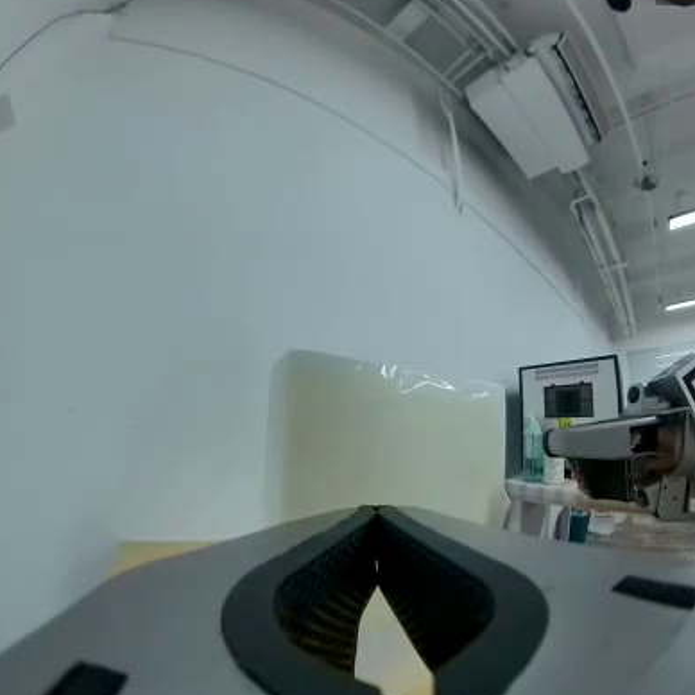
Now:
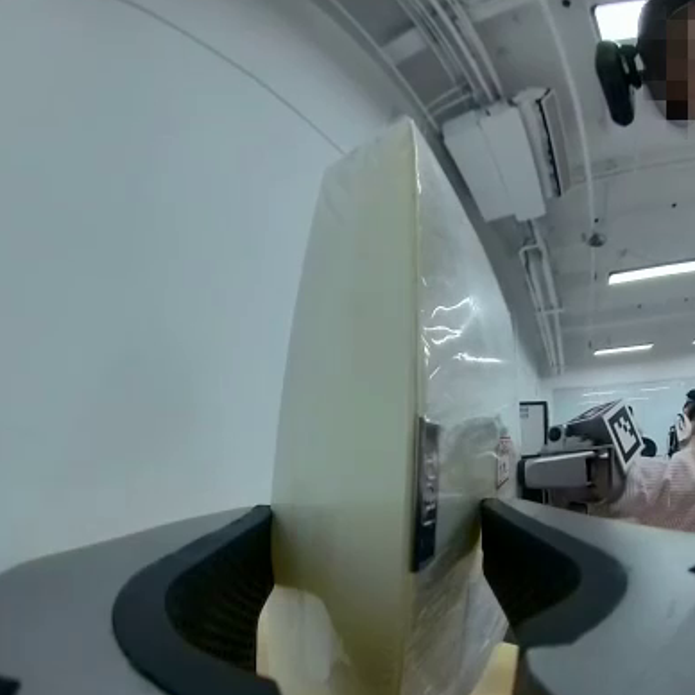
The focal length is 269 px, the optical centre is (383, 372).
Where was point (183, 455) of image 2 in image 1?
[262, 427]
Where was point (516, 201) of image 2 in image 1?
[557, 153]
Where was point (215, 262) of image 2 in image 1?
[272, 251]
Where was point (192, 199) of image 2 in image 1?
[241, 199]
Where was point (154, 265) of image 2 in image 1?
[218, 261]
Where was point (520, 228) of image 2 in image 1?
[566, 180]
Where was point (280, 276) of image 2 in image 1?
[332, 257]
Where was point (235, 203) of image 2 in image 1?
[280, 197]
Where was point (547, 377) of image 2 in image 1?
[619, 339]
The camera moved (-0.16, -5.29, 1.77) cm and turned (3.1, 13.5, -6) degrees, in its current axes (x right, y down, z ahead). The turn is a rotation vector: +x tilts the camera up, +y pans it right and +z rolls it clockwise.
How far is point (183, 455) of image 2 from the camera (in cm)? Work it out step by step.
Match in image 1: (262, 427)
Lens distortion: too large to triangulate
Estimated depth ≈ 44.6 cm
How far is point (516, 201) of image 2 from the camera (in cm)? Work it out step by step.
Match in image 1: (557, 153)
Lens distortion: too large to triangulate
Estimated depth ≈ 175.6 cm
